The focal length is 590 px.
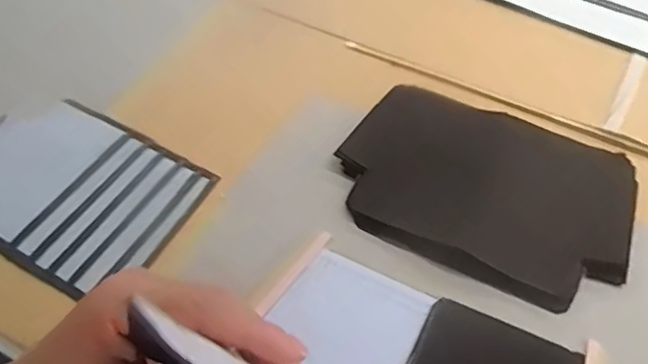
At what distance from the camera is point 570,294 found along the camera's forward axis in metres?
0.510

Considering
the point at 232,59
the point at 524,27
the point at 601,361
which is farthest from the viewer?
the point at 524,27

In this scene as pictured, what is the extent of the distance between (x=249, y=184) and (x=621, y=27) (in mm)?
502

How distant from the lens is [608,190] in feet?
1.852

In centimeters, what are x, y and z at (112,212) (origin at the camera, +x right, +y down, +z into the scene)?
(-20.3, 3.0, 58.2)

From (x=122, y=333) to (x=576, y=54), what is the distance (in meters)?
0.678

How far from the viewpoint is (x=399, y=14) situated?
0.850 m

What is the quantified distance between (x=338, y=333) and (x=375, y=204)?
13.5 cm

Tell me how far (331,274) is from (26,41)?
75.9 cm

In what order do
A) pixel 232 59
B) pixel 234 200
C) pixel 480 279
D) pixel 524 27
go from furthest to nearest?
pixel 524 27
pixel 232 59
pixel 234 200
pixel 480 279

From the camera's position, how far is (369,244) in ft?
1.819

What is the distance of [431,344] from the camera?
0.494 m

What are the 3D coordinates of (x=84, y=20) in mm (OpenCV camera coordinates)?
(-385, -260, 995)

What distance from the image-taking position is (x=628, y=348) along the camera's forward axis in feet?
1.575

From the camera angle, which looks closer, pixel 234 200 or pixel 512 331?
pixel 512 331

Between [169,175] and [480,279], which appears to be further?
[169,175]

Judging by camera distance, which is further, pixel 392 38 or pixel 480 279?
pixel 392 38

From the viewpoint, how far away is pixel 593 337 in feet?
1.597

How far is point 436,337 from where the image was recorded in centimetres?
49.7

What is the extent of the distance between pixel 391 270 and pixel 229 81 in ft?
0.933

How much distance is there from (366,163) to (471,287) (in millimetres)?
164

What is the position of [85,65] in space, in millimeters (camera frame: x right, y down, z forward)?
(-406, -198, 1048)

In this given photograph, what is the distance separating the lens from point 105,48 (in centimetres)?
102.6
